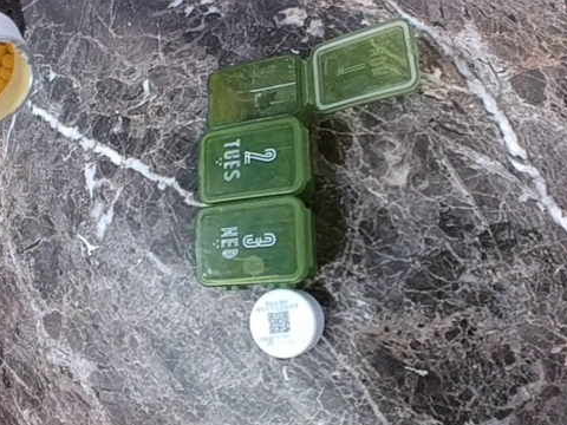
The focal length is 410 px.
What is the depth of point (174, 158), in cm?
17.5
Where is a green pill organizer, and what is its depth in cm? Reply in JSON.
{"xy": [255, 241], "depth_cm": 13.2}
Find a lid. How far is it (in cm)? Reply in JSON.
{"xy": [365, 66], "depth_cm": 13.0}
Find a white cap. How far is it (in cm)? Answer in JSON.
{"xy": [286, 320], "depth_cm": 14.2}
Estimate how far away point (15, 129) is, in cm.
21.2
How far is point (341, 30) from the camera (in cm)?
16.3
